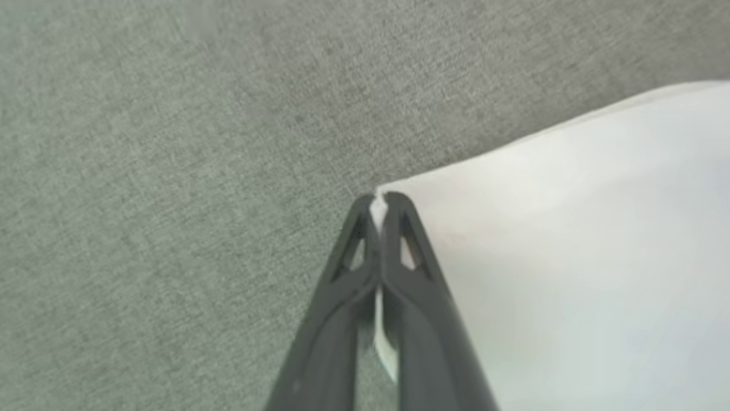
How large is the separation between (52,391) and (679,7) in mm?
209

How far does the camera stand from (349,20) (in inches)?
5.34

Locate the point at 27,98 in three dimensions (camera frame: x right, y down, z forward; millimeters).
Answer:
(-104, -33, 145)

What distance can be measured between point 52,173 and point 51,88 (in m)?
0.027

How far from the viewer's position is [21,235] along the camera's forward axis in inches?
5.52

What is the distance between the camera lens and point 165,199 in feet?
0.446

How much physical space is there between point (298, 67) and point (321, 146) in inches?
0.94

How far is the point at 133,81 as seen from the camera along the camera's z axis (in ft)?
0.460

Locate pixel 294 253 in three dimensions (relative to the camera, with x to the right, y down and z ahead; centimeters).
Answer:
(-1.9, 1.3, 13.2)

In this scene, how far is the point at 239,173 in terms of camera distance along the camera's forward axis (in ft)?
0.442

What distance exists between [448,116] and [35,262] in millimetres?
126

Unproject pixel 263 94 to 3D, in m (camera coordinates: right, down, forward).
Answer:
(-0.029, -0.032, 0.136)

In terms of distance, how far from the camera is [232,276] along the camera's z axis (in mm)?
133

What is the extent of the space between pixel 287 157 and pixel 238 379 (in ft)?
0.205

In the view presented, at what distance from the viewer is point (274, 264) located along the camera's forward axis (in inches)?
5.21

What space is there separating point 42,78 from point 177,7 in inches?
1.87

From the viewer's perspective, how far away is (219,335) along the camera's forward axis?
133 mm

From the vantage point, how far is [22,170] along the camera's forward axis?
14.2 centimetres
